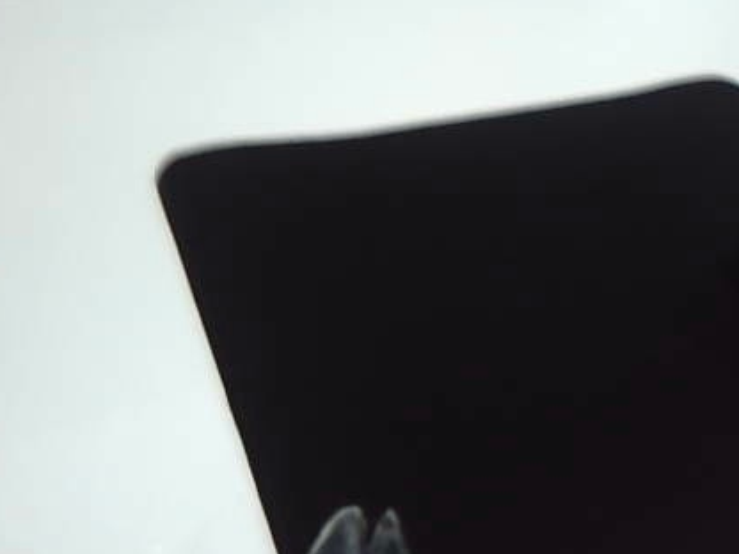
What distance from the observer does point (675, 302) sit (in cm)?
35.2

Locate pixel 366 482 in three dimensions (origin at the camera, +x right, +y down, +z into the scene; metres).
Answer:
(-0.001, 0.069, 0.280)

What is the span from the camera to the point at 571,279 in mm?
357

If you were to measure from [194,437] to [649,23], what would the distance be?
438 millimetres

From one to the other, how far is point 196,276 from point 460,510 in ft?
0.475

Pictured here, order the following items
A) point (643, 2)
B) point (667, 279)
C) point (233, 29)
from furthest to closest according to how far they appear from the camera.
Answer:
point (643, 2) > point (233, 29) > point (667, 279)

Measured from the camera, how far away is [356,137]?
420 mm

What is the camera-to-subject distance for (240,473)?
0.931 ft

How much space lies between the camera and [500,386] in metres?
0.312

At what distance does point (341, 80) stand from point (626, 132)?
166 millimetres

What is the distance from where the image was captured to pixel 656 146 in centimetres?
43.8

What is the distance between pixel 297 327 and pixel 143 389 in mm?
60

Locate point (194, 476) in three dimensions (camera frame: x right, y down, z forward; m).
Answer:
(-0.058, 0.066, 0.282)

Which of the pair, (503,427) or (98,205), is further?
(98,205)

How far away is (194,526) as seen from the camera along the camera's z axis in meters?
0.270

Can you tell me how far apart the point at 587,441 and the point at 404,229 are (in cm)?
12.8

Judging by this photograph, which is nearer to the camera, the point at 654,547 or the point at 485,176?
the point at 654,547

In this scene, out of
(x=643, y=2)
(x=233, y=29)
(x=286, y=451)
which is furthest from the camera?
(x=643, y=2)

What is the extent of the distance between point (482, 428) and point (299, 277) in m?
0.101

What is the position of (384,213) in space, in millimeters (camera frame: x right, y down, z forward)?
(7, -30, 377)

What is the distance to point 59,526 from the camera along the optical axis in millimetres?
267

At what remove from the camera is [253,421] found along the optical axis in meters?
0.294

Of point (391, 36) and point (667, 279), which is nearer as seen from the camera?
point (667, 279)
